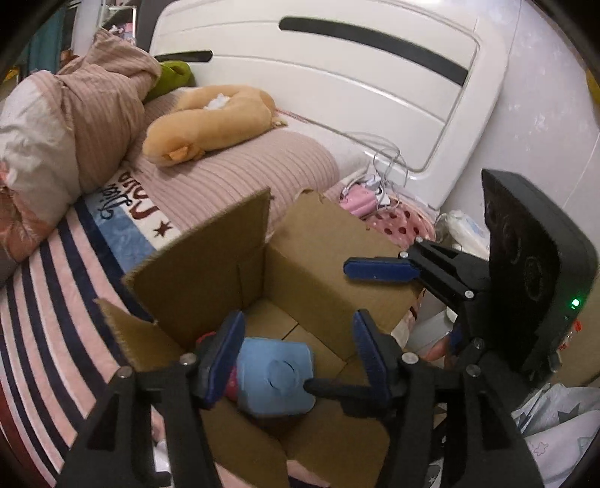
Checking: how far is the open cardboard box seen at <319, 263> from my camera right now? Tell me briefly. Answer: The open cardboard box seen at <319, 263> sits about 211 mm away.
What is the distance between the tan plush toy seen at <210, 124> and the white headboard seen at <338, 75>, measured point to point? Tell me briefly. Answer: Approximately 359 mm.
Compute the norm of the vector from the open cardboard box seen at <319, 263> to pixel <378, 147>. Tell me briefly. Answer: Roughly 450 mm in a straight line.
